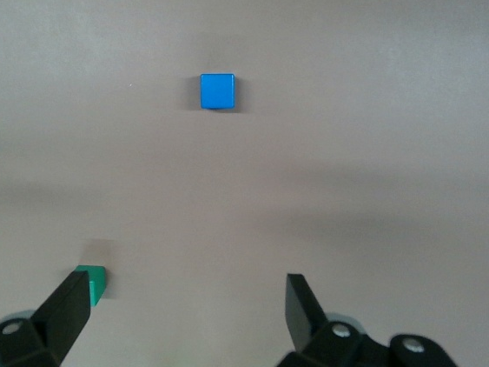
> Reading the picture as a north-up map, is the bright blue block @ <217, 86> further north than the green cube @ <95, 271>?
Yes
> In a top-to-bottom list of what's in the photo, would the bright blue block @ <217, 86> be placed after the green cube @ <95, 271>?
No
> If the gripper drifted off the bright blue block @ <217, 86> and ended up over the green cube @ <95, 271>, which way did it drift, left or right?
Left
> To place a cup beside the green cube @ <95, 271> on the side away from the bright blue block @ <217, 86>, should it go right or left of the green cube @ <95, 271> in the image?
Left
